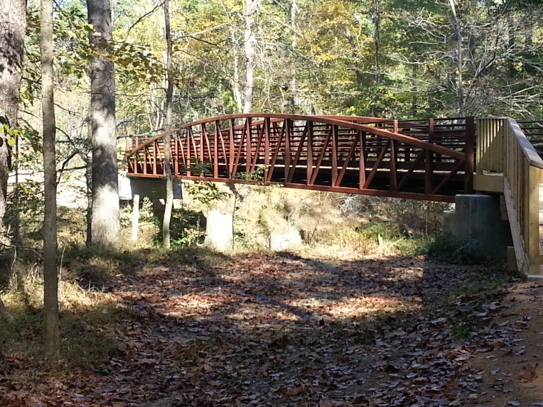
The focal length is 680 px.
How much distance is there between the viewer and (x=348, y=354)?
7.74m

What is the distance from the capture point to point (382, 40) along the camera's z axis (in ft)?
107

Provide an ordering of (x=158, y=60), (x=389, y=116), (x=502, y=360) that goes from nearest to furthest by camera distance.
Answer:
(x=502, y=360), (x=158, y=60), (x=389, y=116)

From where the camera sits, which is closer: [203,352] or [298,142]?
[203,352]

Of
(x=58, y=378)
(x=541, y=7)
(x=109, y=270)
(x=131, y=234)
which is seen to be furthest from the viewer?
(x=541, y=7)

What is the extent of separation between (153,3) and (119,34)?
16.2 ft

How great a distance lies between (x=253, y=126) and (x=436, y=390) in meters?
16.1

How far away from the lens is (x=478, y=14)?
2537cm

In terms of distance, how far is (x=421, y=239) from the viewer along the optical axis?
18.0 metres

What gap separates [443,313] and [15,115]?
19.5 feet

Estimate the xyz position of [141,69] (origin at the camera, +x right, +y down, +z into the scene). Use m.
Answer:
(-2.04, -2.11, 10.71)

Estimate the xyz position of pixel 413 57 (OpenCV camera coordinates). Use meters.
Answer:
(5.85, -6.01, 27.51)

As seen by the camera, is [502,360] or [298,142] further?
[298,142]

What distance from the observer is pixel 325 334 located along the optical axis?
8.93 metres

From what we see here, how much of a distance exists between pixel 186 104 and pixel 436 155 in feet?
58.8

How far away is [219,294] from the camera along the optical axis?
1189 cm

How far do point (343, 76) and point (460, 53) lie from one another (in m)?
9.69

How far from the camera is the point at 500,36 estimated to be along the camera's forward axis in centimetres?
2301

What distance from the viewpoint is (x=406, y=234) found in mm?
20431

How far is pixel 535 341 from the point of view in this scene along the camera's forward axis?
614cm

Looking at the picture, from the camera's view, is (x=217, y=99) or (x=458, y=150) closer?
(x=458, y=150)

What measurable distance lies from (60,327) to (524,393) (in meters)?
5.74

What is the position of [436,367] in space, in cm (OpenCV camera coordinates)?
(153, 153, 623)
